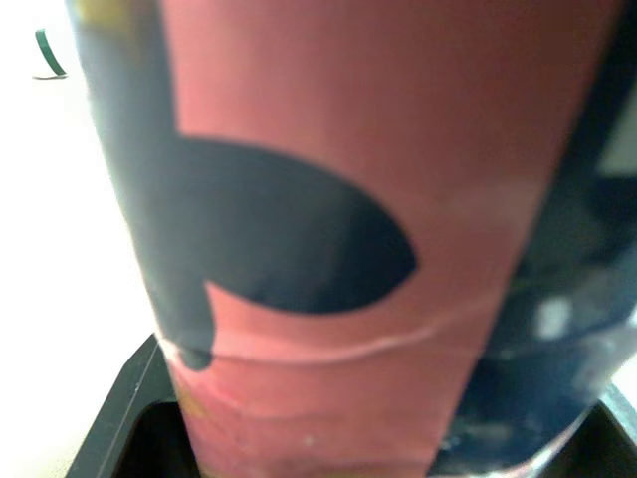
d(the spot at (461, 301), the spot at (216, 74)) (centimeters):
3.7
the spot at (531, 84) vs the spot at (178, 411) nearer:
spot at (531, 84)
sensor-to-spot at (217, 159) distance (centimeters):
4.3
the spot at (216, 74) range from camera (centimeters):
4.0
